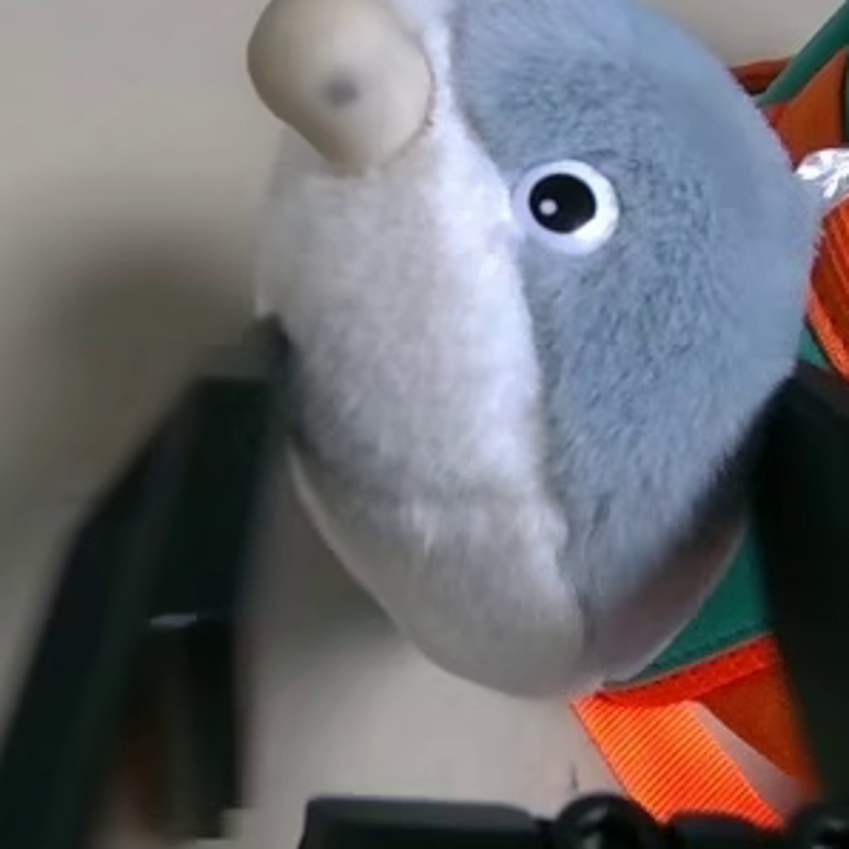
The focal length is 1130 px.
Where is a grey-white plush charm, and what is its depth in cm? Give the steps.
Position in the image: (542, 226)
Edges: (290, 340), (803, 316)
Span in pixels = √((803 - 290)² + (340 - 316)²) = 514 px
True span ≈ 5.4 cm
Distance = focal length · true span / span in pixels = 1130 · 5.4 / 514 = 11.9 cm
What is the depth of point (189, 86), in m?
0.27
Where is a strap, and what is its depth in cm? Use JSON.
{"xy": [668, 762], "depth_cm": 23.3}
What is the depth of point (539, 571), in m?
0.11
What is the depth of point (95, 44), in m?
0.26
